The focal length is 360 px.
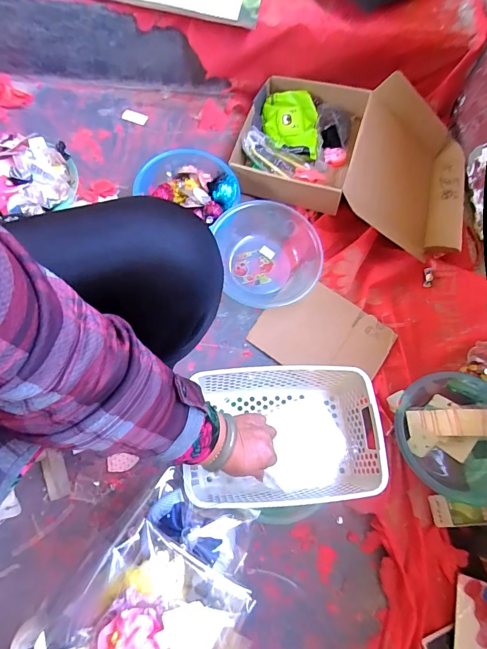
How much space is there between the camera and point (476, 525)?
0.640 meters

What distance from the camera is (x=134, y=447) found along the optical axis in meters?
0.343

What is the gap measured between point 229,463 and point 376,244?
1.948 ft

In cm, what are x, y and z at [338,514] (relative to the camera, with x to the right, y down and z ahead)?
(17.3, 34.4, 65.9)

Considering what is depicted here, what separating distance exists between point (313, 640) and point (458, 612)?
24.9cm

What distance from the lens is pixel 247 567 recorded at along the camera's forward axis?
0.618 meters

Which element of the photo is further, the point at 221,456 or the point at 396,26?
the point at 396,26

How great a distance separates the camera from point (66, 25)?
83.3 centimetres

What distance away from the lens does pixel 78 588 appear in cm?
39.8

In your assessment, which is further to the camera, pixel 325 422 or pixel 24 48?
pixel 24 48

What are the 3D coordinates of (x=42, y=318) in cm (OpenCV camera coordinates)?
(-11.9, -0.4, 21.5)

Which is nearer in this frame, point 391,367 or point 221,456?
point 221,456

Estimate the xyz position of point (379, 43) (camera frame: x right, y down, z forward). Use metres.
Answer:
(0.314, -0.649, 0.840)

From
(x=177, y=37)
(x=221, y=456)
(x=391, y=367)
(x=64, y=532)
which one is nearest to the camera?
(x=221, y=456)

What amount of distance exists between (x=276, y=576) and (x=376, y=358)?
1.448 ft

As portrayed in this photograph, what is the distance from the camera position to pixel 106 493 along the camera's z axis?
634 mm

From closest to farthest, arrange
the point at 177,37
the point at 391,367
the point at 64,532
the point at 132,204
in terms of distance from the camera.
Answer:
the point at 132,204 → the point at 64,532 → the point at 391,367 → the point at 177,37

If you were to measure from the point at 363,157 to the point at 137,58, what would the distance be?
0.607 meters

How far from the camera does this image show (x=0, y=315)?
0.617ft

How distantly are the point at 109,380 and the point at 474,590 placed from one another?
723 mm

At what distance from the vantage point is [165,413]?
350 mm

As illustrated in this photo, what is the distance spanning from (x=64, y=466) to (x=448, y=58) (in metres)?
1.231

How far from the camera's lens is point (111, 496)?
63.2 cm
